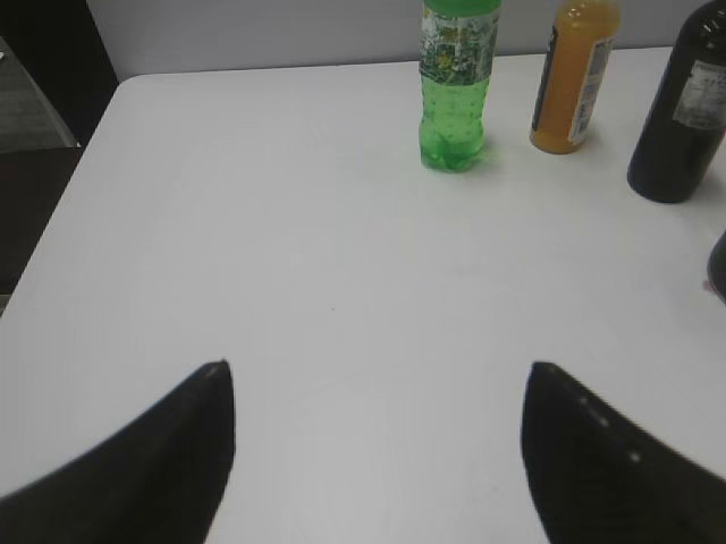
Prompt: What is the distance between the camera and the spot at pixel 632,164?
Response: 494 millimetres.

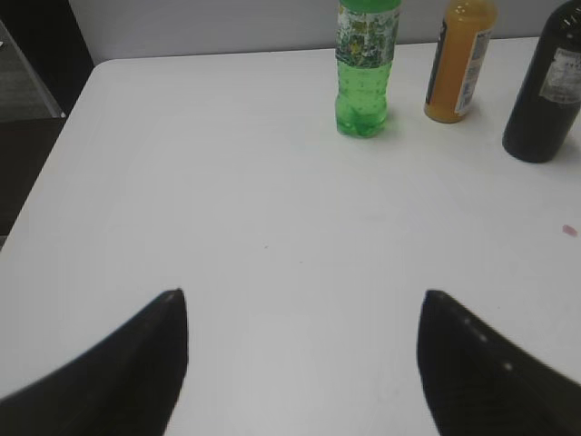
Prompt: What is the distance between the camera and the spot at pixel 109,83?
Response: 655 millimetres.

